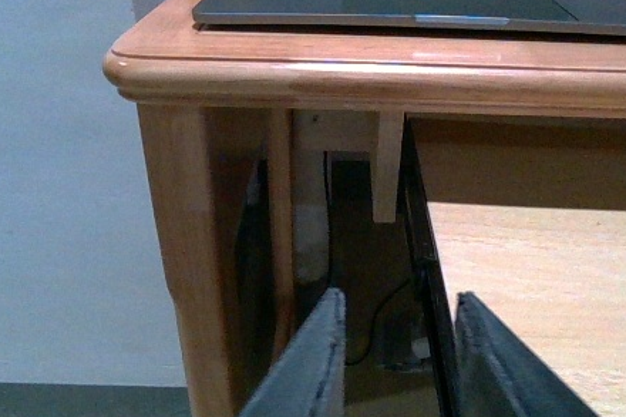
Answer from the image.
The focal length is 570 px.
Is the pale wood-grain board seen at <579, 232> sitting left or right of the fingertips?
right
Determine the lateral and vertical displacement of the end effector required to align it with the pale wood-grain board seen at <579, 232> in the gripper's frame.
right 11.8 cm and down 10.4 cm
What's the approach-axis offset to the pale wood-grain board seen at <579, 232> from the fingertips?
17.8 cm
